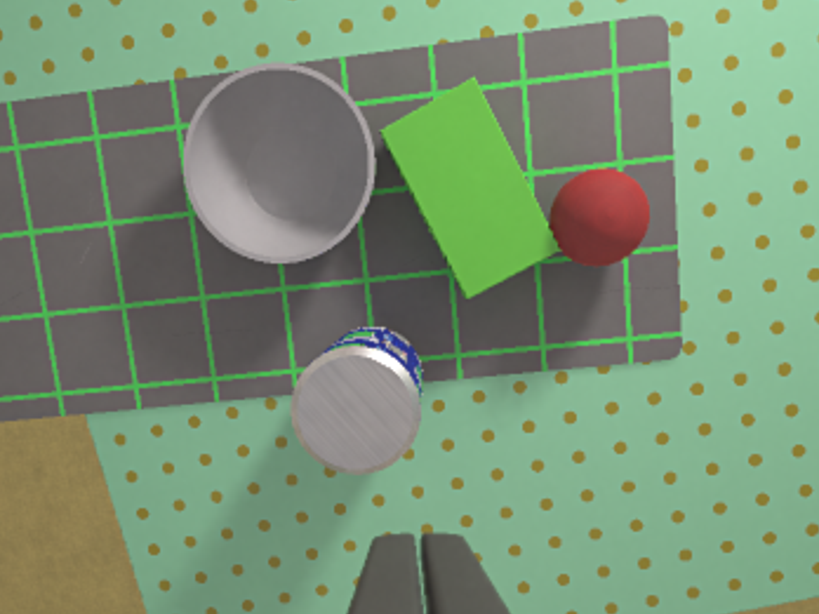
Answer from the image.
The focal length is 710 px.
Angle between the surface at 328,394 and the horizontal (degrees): 0
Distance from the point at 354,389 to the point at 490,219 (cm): 14.2
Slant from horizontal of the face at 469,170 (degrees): 0
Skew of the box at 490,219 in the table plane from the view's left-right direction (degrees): 62
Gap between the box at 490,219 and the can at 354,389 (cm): 4.6
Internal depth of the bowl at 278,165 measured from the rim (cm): 4.0
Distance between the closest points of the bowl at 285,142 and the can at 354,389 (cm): 5.1
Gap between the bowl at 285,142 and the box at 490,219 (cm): 0.6
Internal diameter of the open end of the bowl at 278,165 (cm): 10.6
